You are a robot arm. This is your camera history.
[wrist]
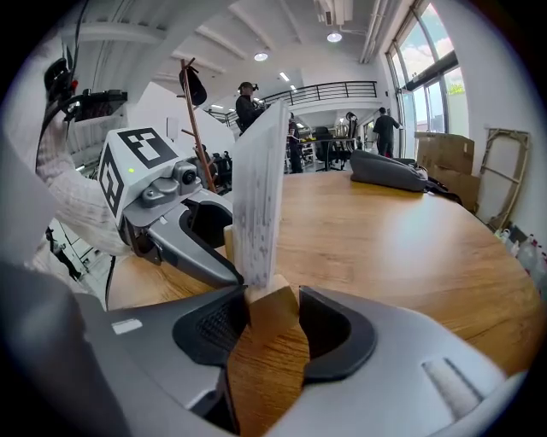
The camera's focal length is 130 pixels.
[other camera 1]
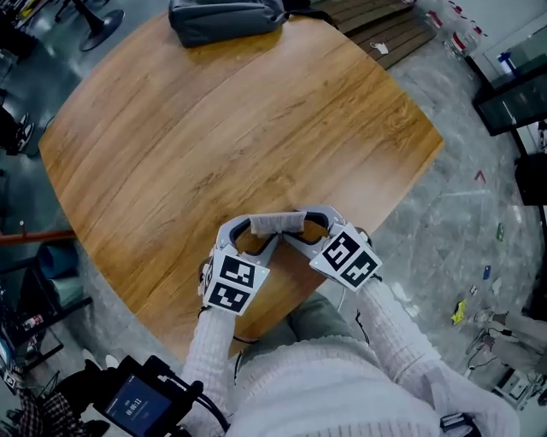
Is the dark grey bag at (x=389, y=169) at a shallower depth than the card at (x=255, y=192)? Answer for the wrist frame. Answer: no
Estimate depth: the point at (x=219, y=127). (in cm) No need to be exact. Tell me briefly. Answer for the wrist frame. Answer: The depth is 368 centimeters.
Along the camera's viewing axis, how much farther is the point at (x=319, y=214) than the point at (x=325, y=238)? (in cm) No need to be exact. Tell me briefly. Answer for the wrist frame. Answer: That's about 8 centimeters.
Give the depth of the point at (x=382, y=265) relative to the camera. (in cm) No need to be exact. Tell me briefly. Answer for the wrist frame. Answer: The depth is 14 centimeters.
